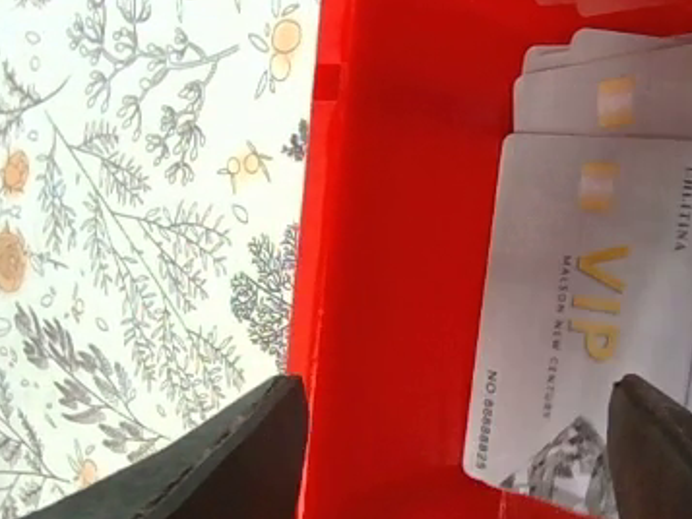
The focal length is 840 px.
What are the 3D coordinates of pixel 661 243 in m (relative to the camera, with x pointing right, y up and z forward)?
(0.069, 0.004, 0.176)

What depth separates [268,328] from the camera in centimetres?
28.5

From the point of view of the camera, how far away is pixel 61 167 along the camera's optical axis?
0.364 metres

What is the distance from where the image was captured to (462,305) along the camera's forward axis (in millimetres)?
197

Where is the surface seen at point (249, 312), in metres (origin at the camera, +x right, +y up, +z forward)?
(-0.032, -0.018, 0.291)

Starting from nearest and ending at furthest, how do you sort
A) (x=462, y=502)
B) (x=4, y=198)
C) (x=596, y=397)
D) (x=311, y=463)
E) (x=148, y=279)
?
(x=311, y=463) < (x=596, y=397) < (x=462, y=502) < (x=148, y=279) < (x=4, y=198)

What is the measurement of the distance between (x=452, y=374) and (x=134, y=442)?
17.6 centimetres

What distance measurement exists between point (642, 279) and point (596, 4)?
0.060 metres

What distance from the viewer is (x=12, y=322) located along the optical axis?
388 millimetres

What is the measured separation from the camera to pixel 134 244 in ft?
1.089

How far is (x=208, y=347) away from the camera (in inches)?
12.00

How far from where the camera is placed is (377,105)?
0.166 meters

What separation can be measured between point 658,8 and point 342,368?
0.098m

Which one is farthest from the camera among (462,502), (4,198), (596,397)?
(4,198)

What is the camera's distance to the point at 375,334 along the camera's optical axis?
0.175 m

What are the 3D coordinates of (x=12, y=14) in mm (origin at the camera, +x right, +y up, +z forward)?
(-142, 106, 388)

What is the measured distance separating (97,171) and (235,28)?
9.0 cm

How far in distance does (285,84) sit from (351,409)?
14.0 centimetres

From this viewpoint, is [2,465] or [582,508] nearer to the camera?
[582,508]

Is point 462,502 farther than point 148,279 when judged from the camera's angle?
No

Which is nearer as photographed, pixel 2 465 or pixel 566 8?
pixel 566 8

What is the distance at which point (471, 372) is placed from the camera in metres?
0.204

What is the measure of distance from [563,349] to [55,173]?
25.0cm
